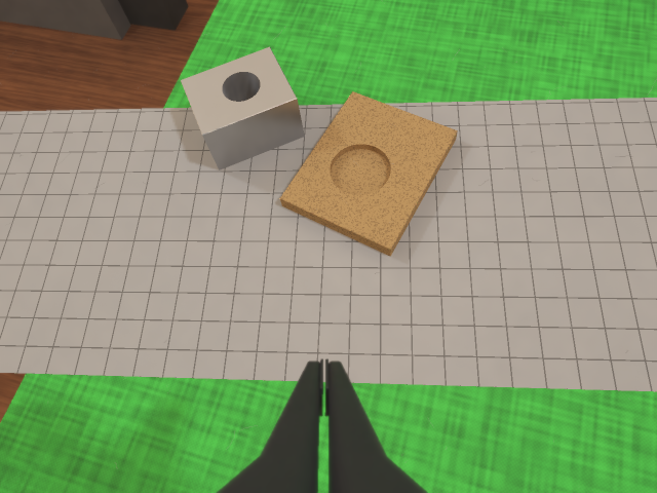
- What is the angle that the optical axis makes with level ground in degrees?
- About 64°
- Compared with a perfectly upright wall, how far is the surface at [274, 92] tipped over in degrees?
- About 90°
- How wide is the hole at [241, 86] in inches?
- About 1.1 inches
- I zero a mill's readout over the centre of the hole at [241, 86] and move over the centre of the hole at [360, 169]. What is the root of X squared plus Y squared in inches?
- About 4.0 inches
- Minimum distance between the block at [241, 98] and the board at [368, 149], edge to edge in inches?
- About 0.7 inches
